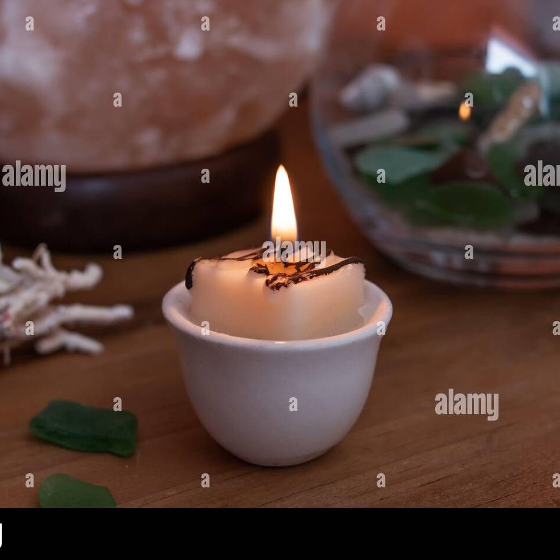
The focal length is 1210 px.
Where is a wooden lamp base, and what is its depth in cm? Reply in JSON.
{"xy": [123, 200], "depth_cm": 50.0}
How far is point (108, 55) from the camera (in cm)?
47.6
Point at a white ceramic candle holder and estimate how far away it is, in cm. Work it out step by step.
Position in the image: (274, 379)
Edge pixels: (185, 382), (370, 384)
Apparent span = √((370 − 185)² + (384 − 382)²) = 185 px
True span ≈ 5.0 cm
Distance from the camera = focal length × true span / apparent span = 1210 × 5.0 / 185 = 32.7 cm
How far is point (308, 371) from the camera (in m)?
0.324
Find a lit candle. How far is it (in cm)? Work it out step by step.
Position in the image: (278, 284)
Edge pixels: (187, 287), (363, 280)
Apparent span = √((363 − 187)² + (287 − 280)²) = 176 px
True span ≈ 4.8 cm
Distance from the camera = focal length × true span / apparent span = 1210 × 4.8 / 176 = 33.0 cm
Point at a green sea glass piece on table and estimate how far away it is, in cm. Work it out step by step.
Position in the image: (86, 427)
Edge pixels: (30, 420), (135, 435)
Apparent span = √((135 − 30)² + (435 − 420)²) = 106 px
True span ≈ 3.1 cm
Distance from the camera = focal length × true span / apparent span = 1210 × 3.1 / 106 = 35.4 cm
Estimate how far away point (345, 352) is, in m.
0.325
